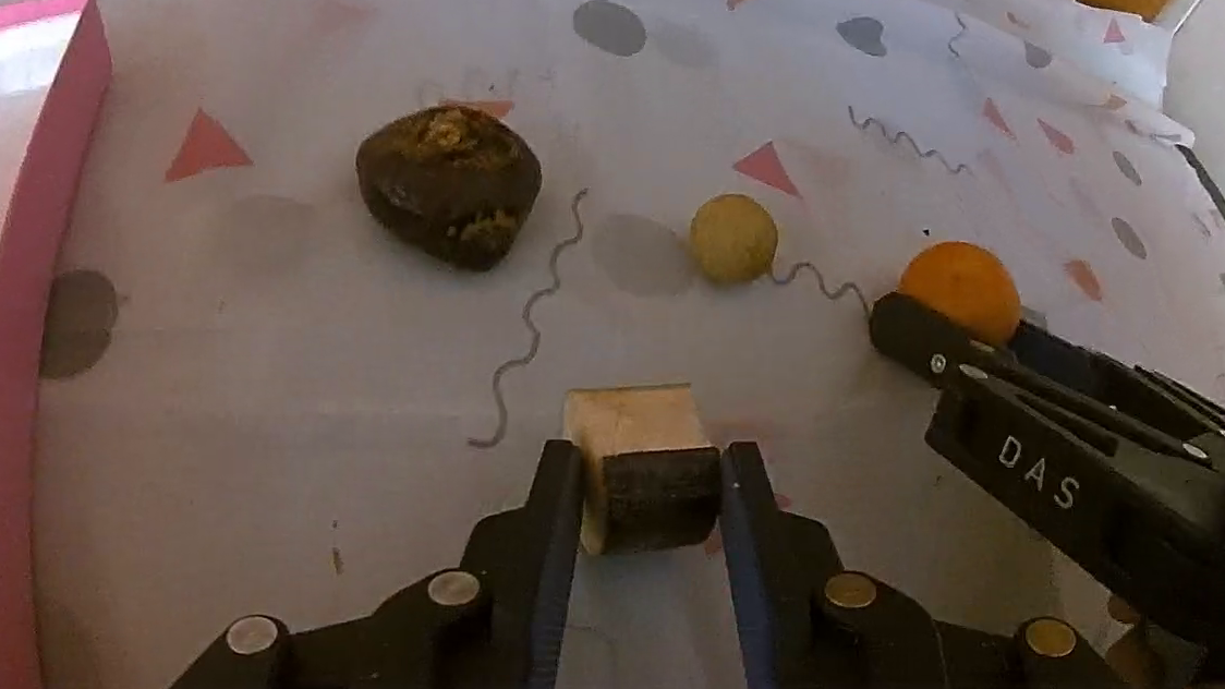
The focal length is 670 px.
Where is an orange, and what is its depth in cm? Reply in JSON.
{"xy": [963, 283], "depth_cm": 18.1}
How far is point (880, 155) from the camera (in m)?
0.262
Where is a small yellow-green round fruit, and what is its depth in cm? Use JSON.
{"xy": [734, 234], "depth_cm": 17.6}
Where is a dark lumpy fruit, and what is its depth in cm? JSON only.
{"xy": [448, 180], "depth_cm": 15.2}
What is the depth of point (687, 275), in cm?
18.7
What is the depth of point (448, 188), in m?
0.152
